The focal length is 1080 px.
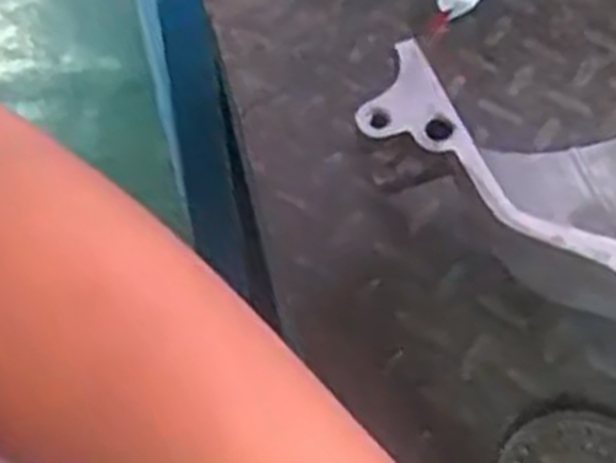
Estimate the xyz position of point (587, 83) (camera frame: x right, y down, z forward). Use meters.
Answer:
(0.152, -0.081, 0.581)

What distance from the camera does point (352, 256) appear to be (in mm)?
508

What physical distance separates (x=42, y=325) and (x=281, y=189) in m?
0.228

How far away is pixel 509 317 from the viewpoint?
1.574 feet

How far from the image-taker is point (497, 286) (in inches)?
19.14

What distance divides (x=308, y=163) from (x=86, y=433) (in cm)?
24.9

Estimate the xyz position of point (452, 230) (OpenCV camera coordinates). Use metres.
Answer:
(0.069, -0.001, 0.510)

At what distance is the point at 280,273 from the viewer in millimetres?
511

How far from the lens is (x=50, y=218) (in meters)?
0.317

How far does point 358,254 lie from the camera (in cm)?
50.9

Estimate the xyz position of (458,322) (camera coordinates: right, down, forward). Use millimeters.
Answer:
(68, 41, 481)

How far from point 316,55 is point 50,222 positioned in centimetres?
30.8

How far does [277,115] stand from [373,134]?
0.580ft

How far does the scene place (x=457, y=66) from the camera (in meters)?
0.581

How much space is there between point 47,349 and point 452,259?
9.13 inches

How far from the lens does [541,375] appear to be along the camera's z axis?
468mm

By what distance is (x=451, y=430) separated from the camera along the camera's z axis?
17.83 inches

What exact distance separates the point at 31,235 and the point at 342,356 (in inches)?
7.75
